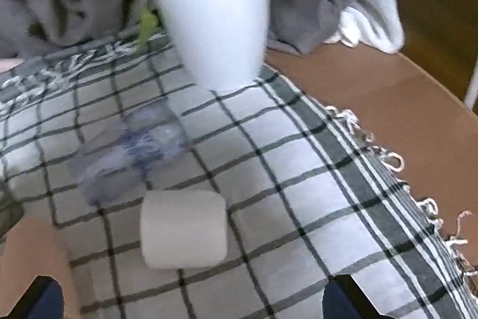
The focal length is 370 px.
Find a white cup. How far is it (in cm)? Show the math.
Position in the image: (181, 222)
Opposite edges: (140, 230), (226, 228)
Apparent size = sqrt((226 - 140)^2 + (230 - 228)^2) = 86 px
True size ≈ 6.6 cm
Depth = focal length * true size / apparent size = 370 * 6.6 / 86 = 28.4 cm
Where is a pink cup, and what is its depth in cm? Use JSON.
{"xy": [33, 252], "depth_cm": 29.1}
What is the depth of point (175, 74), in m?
0.518
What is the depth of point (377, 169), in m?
0.342
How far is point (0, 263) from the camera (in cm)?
31.2
